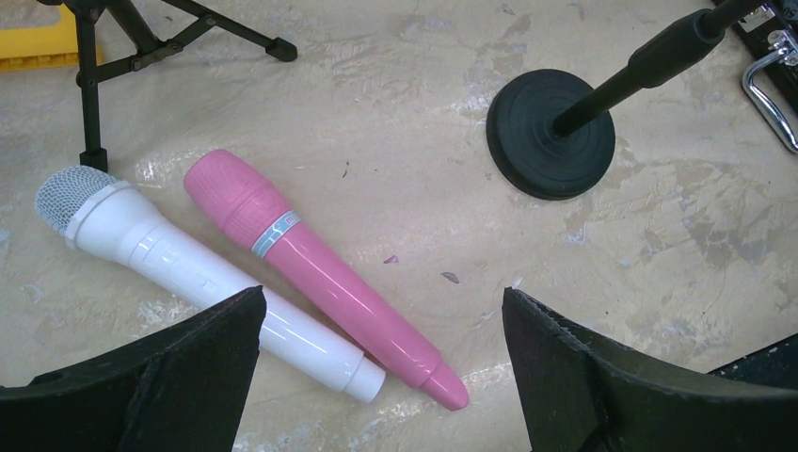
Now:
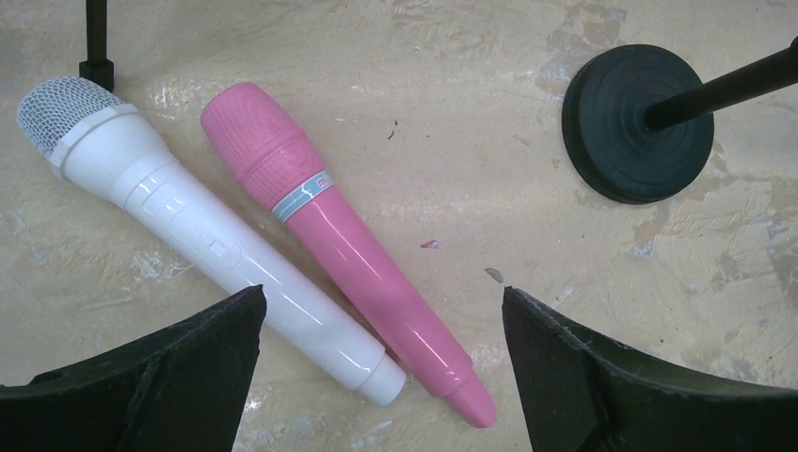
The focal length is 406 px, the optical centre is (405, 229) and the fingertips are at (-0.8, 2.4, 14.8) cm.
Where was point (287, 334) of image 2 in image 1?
[279, 352]
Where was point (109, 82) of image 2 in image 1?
[104, 165]
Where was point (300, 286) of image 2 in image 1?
[283, 310]
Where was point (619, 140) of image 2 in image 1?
[536, 149]
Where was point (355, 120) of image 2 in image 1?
[312, 165]
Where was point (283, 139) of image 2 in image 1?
[253, 190]
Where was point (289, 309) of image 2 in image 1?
[277, 330]
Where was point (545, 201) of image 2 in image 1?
[484, 209]
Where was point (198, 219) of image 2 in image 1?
[190, 265]
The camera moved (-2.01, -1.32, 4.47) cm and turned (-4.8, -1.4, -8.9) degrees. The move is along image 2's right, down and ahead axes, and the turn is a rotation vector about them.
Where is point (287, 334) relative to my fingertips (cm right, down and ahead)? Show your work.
Match in image 1: (279, 352)
Lens distortion: small
Without the rotation = (279, 352) rotated by (4.8, 1.4, 8.9) degrees = (278, 296)
Disparity in y = 296 - 334 = -38 px
Pixels from centre = 296 - 229 = 67 px
Depth = (focal length * move down - pixels from centre * move ahead) / disparity = (406 * (-1.32) - 67 * 4.47) / (-38) = (-535.92 - 299.49) / (-38) = -835.41 / (-38) = 22.0 cm
Right of the camera = (x - centre x) * depth / focal length = (287 - 405) * 22.0 / 406 = -6.4 cm
Down from the camera = (y - centre y) * depth / focal length = (334 - 229) * 22.0 / 406 = 5.7 cm
Offset = (right, down, depth) - fingertips = (-6.4, 5.7, 22.0) - (-0.8, 2.4, 14.8) = (-5.6, 3.3, 7.2) cm
Between the fingers? no
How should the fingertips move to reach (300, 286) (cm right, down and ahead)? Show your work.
Match in image 1: (283, 310)
Lens distortion: small
Without the rotation = (283, 310) rotated by (4.8, 1.4, 8.9) degrees = (287, 256)
Disparity in y = 256 - 286 = -30 px
Pixels from centre = 256 - 229 = 27 px
Depth = (focal length * move down - pixels from centre * move ahead) / disparity = (406 * (-1.32) - 27 * 4.47) / (-30) = (-535.92 - 120.69) / (-30) = -656.61 / (-30) = 21.9 cm
Right of the camera = (x - centre x) * depth / focal length = (300 - 405) * 21.9 / 406 = -5.7 cm
Down from the camera = (y - centre y) * depth / focal length = (286 - 229) * 21.9 / 406 = 3.1 cm
Offset = (right, down, depth) - fingertips = (-5.7, 3.1, 21.9) - (-0.8, 2.4, 14.8) = (-4.9, 0.7, 7.1) cm
Between the fingers? no
